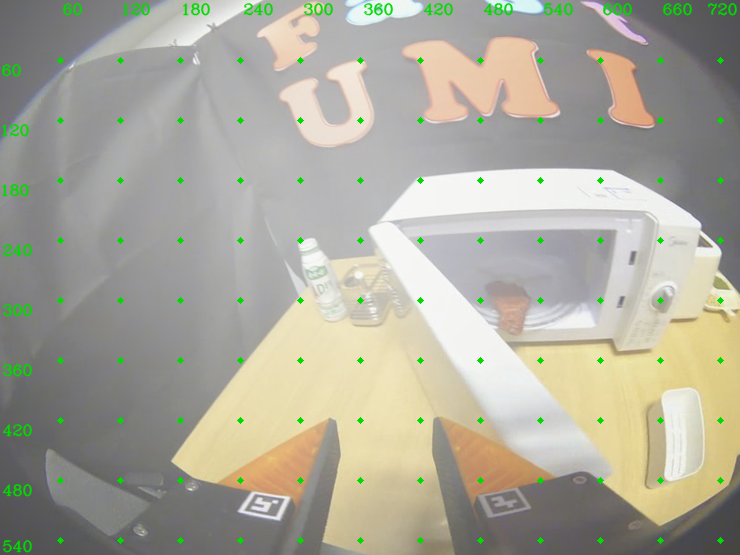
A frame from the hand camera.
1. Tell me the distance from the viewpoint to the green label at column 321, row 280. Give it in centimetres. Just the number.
56.4
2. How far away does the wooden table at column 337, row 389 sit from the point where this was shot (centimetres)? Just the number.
44.3
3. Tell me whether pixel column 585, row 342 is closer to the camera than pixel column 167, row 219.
yes
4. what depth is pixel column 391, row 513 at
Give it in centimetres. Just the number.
23.3
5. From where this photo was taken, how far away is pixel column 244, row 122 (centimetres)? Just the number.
77.1
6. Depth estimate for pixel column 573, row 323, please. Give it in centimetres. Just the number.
35.7
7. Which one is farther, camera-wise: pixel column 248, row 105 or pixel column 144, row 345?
pixel column 248, row 105
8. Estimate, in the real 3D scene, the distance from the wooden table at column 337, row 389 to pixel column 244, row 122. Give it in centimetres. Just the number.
92.7
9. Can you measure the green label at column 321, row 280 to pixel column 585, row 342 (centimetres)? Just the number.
48.4
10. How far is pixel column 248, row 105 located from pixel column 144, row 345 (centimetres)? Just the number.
87.6
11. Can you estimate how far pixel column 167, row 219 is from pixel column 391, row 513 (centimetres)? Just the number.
90.0
